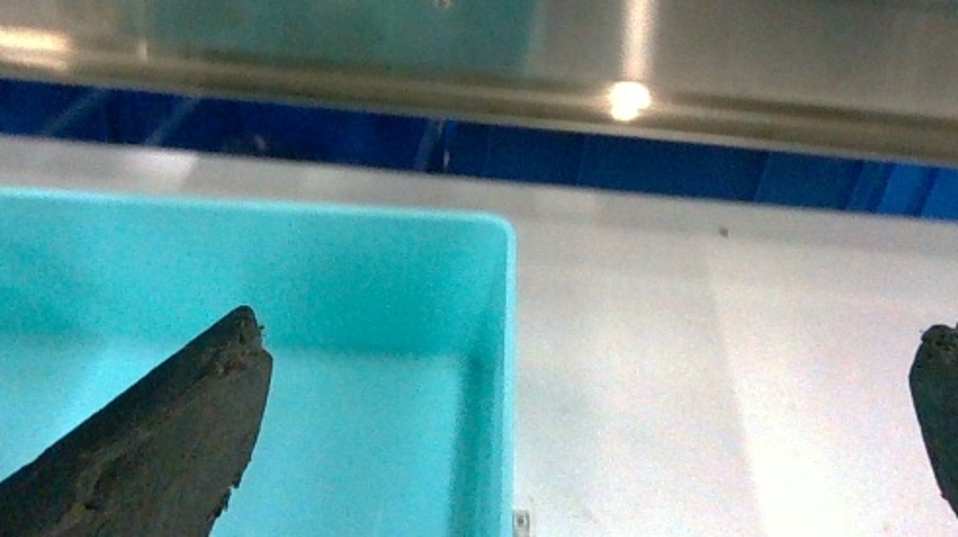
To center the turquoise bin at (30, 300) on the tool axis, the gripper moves 10.0 in left and 7.2 in down.
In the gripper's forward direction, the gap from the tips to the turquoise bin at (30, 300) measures 8.5 in.
